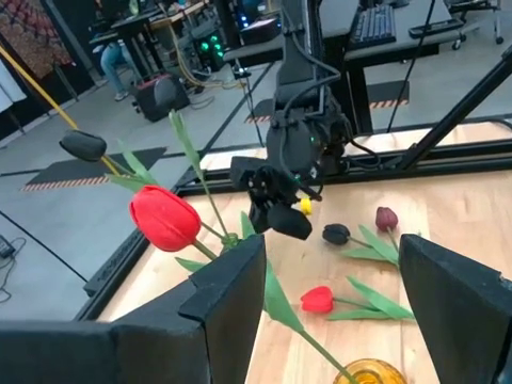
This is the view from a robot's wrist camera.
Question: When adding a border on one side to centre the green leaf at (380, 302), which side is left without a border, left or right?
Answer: left

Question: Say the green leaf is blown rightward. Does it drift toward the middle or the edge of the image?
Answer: the edge

